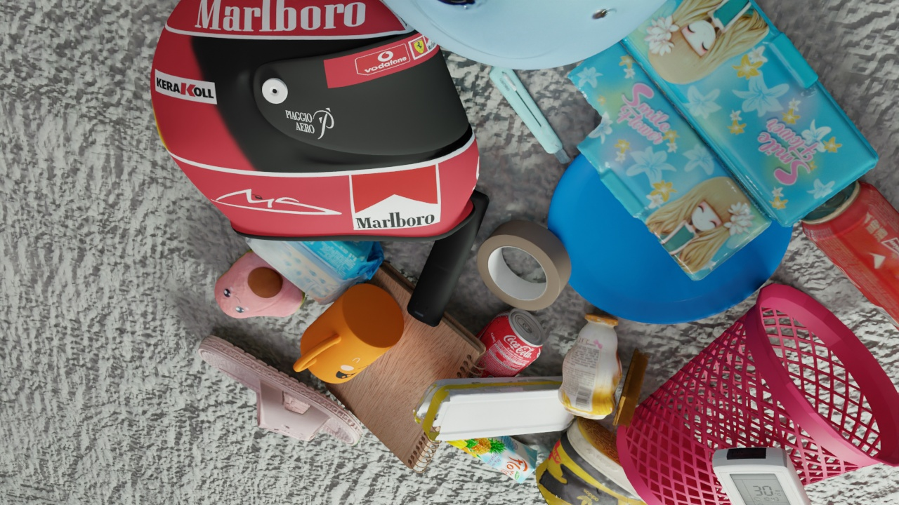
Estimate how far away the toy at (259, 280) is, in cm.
76.0
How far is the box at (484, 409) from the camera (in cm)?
70.9
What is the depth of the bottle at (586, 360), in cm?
69.6
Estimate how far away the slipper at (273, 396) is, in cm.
82.4
